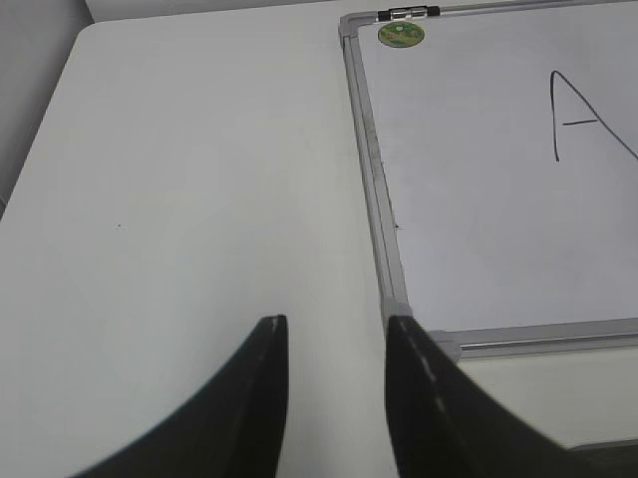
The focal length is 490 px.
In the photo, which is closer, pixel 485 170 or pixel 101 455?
pixel 101 455

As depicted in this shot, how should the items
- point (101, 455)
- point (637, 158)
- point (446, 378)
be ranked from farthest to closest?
point (637, 158) → point (101, 455) → point (446, 378)

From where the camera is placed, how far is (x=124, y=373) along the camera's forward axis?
34.7 cm

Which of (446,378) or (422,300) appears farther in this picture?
(422,300)

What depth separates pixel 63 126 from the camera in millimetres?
523

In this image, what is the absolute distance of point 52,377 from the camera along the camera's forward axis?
1.140 ft

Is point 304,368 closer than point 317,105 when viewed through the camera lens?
Yes

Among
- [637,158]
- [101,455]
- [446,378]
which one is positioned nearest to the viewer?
[446,378]

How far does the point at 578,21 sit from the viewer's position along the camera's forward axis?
591mm

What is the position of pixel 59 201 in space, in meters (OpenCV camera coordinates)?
(-0.239, -0.019, 0.455)

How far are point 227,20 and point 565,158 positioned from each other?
0.446 meters

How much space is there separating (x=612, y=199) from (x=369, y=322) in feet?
0.779

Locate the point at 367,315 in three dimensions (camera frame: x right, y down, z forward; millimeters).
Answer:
(36, 69, 366)

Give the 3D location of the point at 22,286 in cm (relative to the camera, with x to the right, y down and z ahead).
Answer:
(-23.8, 5.1, 39.8)

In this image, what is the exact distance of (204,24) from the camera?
64.1cm

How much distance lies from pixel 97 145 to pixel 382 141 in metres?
0.288

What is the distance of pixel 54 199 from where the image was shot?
45.7 centimetres

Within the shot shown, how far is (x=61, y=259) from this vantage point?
413mm

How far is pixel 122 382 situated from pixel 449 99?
1.318ft

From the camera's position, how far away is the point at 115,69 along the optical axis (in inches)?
23.14

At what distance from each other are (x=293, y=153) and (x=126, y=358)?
23.6cm

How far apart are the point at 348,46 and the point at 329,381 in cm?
40.4

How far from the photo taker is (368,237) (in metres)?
0.412
